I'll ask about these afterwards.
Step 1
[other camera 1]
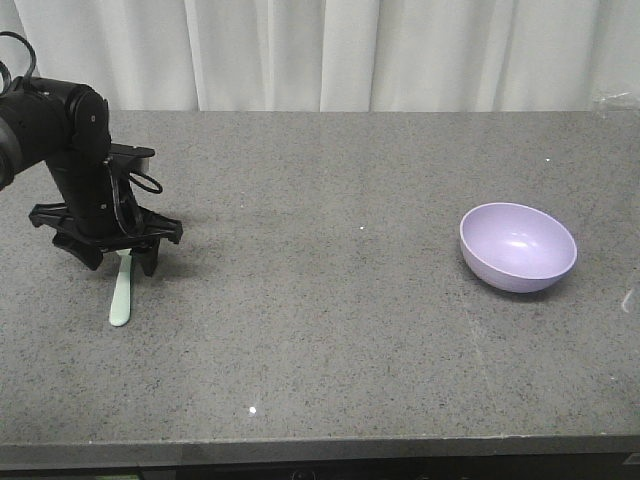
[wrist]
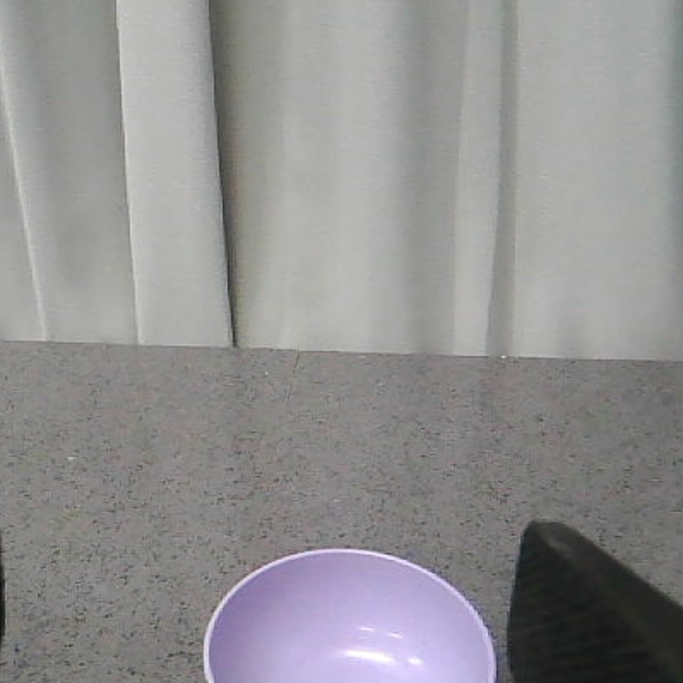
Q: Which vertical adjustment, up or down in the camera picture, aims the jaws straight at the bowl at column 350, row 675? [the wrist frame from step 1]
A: down
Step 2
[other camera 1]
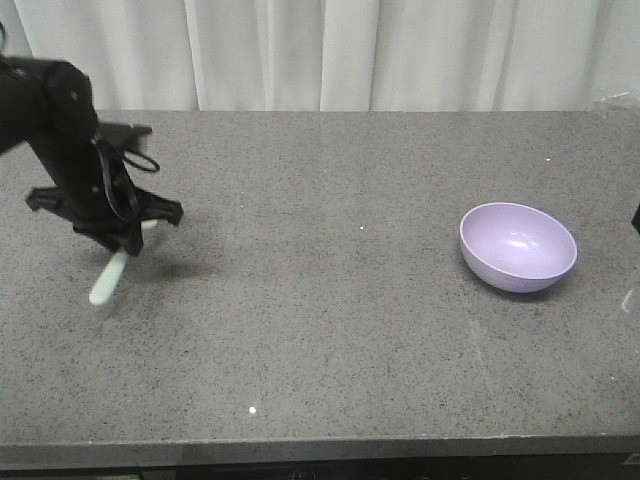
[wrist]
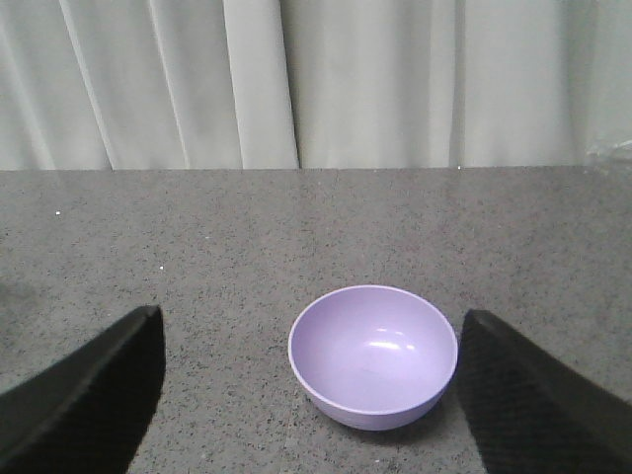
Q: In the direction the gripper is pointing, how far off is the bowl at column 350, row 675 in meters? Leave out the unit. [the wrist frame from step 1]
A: 0.247
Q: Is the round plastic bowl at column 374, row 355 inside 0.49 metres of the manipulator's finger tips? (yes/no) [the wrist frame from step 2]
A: yes
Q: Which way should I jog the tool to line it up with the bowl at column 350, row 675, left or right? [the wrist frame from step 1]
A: right
